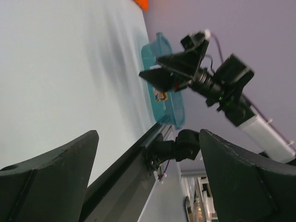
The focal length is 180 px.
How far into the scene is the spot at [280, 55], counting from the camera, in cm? The camera is 70.8 cm from the spot at [280, 55].
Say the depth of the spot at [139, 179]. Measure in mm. Close to 462 mm.
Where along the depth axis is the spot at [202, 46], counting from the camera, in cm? Close to 40.4 cm.
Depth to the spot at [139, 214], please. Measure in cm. The depth is 42.4 cm.
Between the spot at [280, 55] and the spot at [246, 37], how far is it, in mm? It's about 145 mm.
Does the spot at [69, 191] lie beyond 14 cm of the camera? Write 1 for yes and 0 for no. 0
